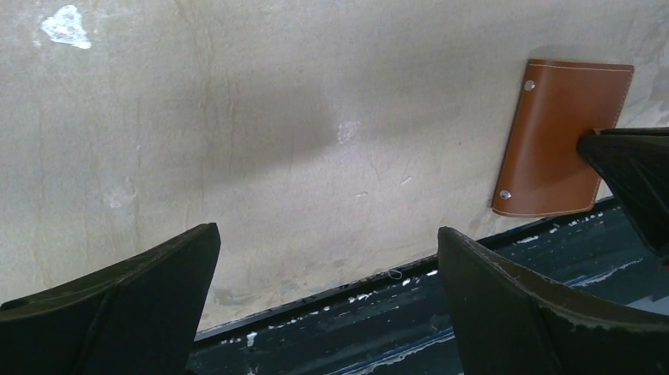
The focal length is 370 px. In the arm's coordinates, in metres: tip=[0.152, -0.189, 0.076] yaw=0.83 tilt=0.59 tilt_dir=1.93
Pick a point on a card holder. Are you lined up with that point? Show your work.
Card holder: at (574, 92)
Going straight down, the gripper lands at: (296, 177)
Error right in the image ≈ 0.174 m
Error up in the image ≈ 0.047 m
Image right, in the arm's axes = (cos(yaw), sin(yaw)) = (cos(0.83), sin(0.83)) = (0.675, 0.738)
Image up, in the arm's axes = (-sin(yaw), cos(yaw)) = (-0.738, 0.675)
Move = error right × image right + error up × image up = 0.174 × (0.675, 0.738) + 0.047 × (-0.738, 0.675) = (0.083, 0.160) m
Target = tip + move = (0.152, -0.189) + (0.083, 0.160) = (0.235, -0.029) m
Length of the move = √(0.083² + 0.160²) = 0.180 m
Lined up (within 0.02 m)? 0.180 ≥ 0.02, so no
